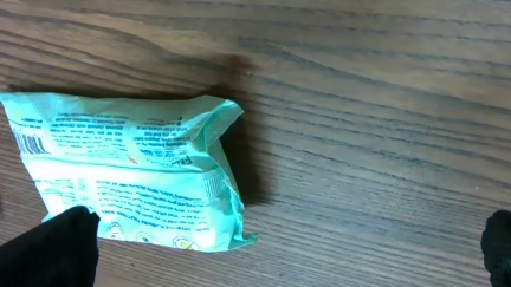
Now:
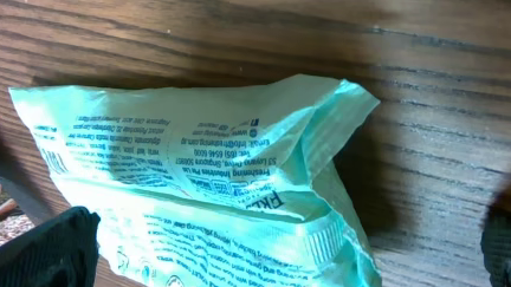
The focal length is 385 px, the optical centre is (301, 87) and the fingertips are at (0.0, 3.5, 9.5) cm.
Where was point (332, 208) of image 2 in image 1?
[218, 165]
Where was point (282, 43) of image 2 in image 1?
[197, 76]
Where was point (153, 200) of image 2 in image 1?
[105, 169]
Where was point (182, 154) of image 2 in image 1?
[137, 134]
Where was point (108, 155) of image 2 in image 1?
[84, 137]
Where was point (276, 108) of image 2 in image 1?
[191, 111]
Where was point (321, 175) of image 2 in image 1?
[212, 146]
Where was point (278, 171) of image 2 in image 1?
[190, 144]
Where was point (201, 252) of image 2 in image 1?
[137, 201]
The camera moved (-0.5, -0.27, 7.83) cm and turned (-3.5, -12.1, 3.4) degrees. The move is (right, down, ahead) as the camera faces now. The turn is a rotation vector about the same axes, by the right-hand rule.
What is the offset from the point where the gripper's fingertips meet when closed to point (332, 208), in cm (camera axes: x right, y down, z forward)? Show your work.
In image 1: (218, 165)
Lens distortion: small
Corrected for the turn = (218, 165) rotated by (3.5, 12.1, -3.4) degrees = (305, 142)
Disparity in y = 142 − 208 = -66 px
Pixels from centre = 142 − 87 = 55 px
Depth = (focal length × move down − pixels from centre × move ahead) ÷ disparity = (385 × (-0.27) − 55 × 7.83) ÷ (-66) = (-103.95 − 430.65) ÷ (-66) = -534.6 ÷ (-66) = 8.1 cm
Right of the camera = (x − centre x) × depth ÷ focal length = (332 − 301) × 8.1 ÷ 385 = 0.7 cm
Down from the camera = (y − centre y) × depth ÷ focal length = (208 − 87) × 8.1 ÷ 385 = 2.5 cm
From the fingertips = (right, down, depth) − fingertips = (0.7, 2.5, 8.1) − (0.0, 3.5, 9.5) = (0.7, -1.0, -1.4) cm
Would closing now pinch that exact spot? maybe
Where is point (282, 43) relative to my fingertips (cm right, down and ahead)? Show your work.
In image 1: (197, 76)
Lens distortion: small
Corrected for the turn = (197, 76) rotated by (3.5, 12.1, -3.4) degrees = (279, 57)
Disparity in y = 57 − 43 = 14 px
Pixels from centre = 57 − 87 = -30 px
Depth = (focal length × move down − pixels from centre × move ahead) ÷ disparity = (385 × (-0.27) − (-30) × 7.83) ÷ 14 = (-103.95 − (-234.9)) ÷ 14 = 130.95 ÷ 14 = 9.4 cm
Right of the camera = (x − centre x) × depth ÷ focal length = (282 − 301) × 9.4 ÷ 385 = -0.5 cm
Down from the camera = (y − centre y) × depth ÷ focal length = (43 − 87) × 9.4 ÷ 385 = -1.1 cm
From the fingertips = (right, down, depth) − fingertips = (-0.5, -1.1, 9.4) − (0.0, 3.5, 9.5) = (-0.5, -4.6, -0.1) cm
Would closing now pinch that exact spot? no
